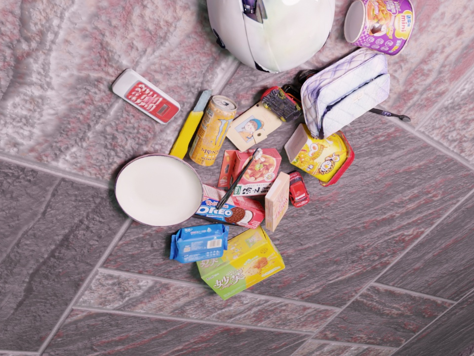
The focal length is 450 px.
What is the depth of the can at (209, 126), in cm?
94.7
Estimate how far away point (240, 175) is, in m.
1.02
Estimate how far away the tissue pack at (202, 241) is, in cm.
117.2
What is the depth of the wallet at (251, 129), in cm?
99.6
